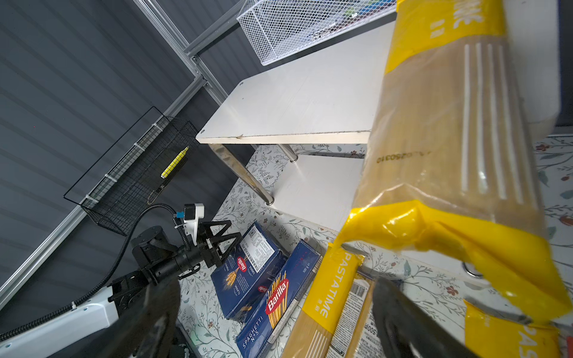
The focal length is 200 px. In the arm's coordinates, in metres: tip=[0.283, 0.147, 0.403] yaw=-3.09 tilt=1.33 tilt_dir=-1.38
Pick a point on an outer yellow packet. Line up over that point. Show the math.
Outer yellow packet: pixel (496, 337)
Where the gripper would land: (287, 298)
Error right in the picture ≈ 0.141 m
Error up in the picture ≈ 0.024 m (as if seen from straight overhead; perspective puts the point's pixel below the landing spot)
Picture right, in the arm's axes = (cos(yaw), sin(yaw)) = (cos(-3.09), sin(-3.09)) = (-0.999, -0.052)
Picture up, in the arm's axes = (-sin(yaw), cos(yaw)) = (0.052, -0.999)
Move = error right × picture right + error up × picture up = 0.141 × (-0.999, -0.052) + 0.024 × (0.052, -0.999) = (-0.140, -0.031) m
Target = tip + move = (0.283, 0.147) + (-0.140, -0.031) = (0.143, 0.116) m
Distance to move = √((-0.140)² + (-0.031)²) = 0.143 m
Lined up before the move (within 0.02 m)? 0.143 ≥ 0.02, so no
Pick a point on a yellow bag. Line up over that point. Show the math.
Yellow bag: pixel (448, 195)
Where the gripper would land: (287, 298)
Error right in the picture ≈ 0.085 m
Error up in the picture ≈ 0.023 m
Picture right, in the arm's axes = (cos(yaw), sin(yaw)) = (cos(-3.09), sin(-3.09)) = (-0.999, -0.052)
Picture up, in the arm's axes = (-sin(yaw), cos(yaw)) = (0.052, -0.999)
Move = error right × picture right + error up × picture up = 0.085 × (-0.999, -0.052) + 0.023 × (0.052, -0.999) = (-0.084, -0.027) m
Target = tip + move = (0.283, 0.147) + (-0.084, -0.027) = (0.199, 0.120) m
Distance to move = √((-0.084)² + (-0.027)²) = 0.088 m
Lined up before the move (within 0.02 m)? 0.088 ≥ 0.02, so no
